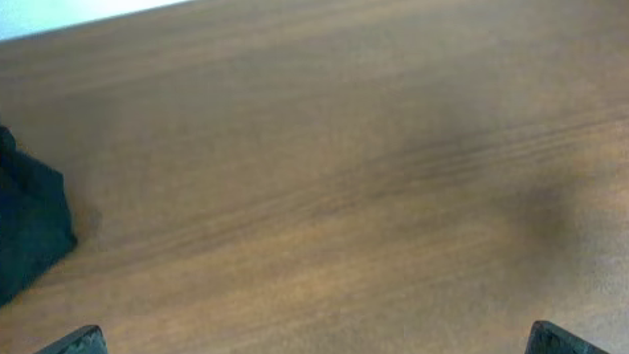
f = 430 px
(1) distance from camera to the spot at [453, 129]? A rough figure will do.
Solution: The spot at [453, 129] sits about 49 cm away.
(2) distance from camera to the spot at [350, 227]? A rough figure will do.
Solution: The spot at [350, 227] sits about 43 cm away.
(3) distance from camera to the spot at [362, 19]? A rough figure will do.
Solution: The spot at [362, 19] sits about 62 cm away.
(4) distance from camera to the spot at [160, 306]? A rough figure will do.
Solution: The spot at [160, 306] sits about 39 cm away.
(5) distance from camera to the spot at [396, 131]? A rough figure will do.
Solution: The spot at [396, 131] sits about 49 cm away.
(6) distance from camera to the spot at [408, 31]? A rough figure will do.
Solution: The spot at [408, 31] sits about 60 cm away.
